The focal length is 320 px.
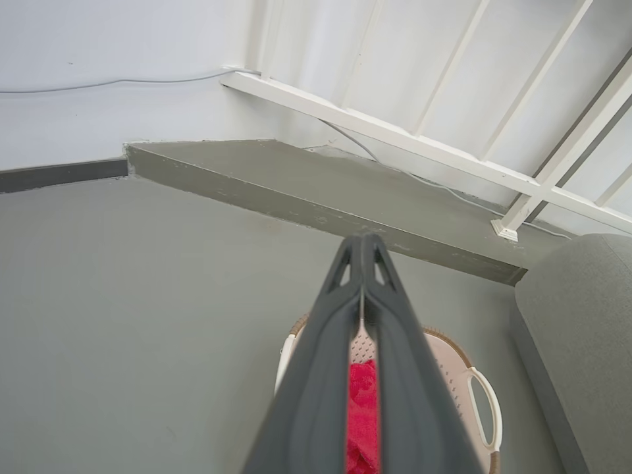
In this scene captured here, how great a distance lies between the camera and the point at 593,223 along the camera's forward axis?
100.2 cm

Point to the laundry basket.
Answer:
(449, 368)

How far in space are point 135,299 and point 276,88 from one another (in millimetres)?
503

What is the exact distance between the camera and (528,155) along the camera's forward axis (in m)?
0.93

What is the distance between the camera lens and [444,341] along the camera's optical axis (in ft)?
1.56

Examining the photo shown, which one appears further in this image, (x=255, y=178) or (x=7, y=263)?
(x=255, y=178)

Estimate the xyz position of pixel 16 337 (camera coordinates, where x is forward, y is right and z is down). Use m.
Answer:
(0.456, -0.405, 0.136)

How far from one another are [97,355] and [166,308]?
0.357 feet

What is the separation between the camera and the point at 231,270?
632 millimetres

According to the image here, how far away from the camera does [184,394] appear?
1.511 feet

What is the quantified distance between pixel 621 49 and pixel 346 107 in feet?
2.47

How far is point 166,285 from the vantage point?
0.57m

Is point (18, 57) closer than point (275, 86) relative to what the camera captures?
Yes

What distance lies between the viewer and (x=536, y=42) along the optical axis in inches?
30.19

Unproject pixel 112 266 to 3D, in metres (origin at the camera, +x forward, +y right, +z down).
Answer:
(0.572, -0.344, 0.049)

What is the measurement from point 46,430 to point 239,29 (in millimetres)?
718

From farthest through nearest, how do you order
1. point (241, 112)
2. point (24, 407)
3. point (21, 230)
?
point (241, 112), point (21, 230), point (24, 407)

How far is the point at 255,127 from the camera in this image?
0.85 meters
